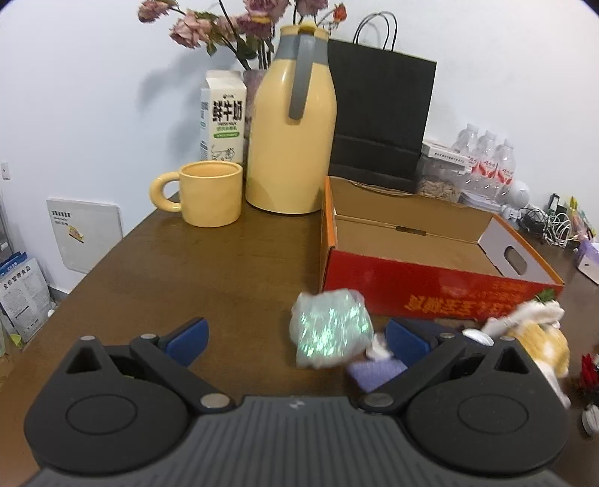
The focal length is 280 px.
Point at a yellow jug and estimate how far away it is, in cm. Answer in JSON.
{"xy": [294, 102], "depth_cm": 33.9}
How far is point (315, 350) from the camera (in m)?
0.183
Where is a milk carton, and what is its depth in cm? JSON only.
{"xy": [223, 90], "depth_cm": 42.9}
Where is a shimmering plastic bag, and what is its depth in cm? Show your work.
Location: (329, 325)
Endpoints: (290, 332), (371, 325)
Size in pixels = sqrt((371 - 290)**2 + (332 - 325)**2) = 81 px
Physical size ~ 5.9 cm
Distance from the camera = focal length * physical size / size in pixels = 280 * 5.9 / 81 = 20.4 cm
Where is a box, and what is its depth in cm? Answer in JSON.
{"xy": [487, 266], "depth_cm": 39.4}
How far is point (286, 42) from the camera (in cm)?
33.6
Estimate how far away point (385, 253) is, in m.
0.384
